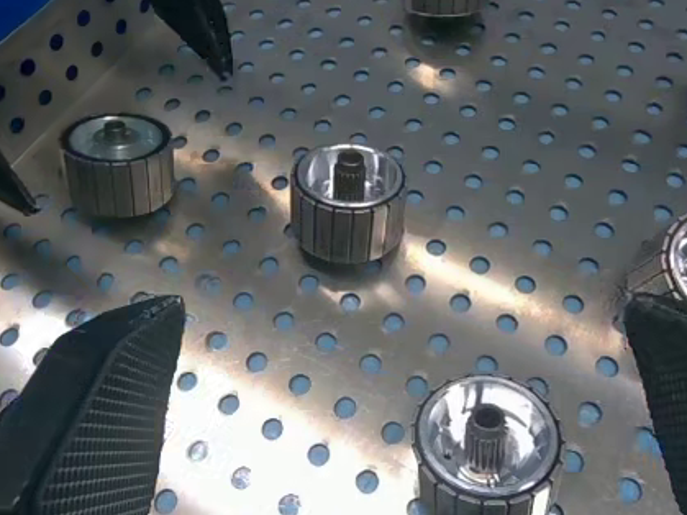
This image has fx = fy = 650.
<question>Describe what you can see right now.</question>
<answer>Several ridged, cylindrical metal parts with central posts stand on a shiny metal sheet full of round holes, with dark gripper fingers at the edges of the view.</answer>
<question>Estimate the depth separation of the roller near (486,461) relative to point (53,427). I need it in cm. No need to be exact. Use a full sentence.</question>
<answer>Relative to point (53,427), the roller near (486,461) is further back by 10 centimetres.</answer>
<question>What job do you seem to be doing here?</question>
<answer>I seem to be picking up small cylindrical metal parts from a perforated metal surface.</answer>
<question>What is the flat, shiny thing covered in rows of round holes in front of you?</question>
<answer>It is a perforated metal sheet, serving as the surface the parts stand on.</answer>
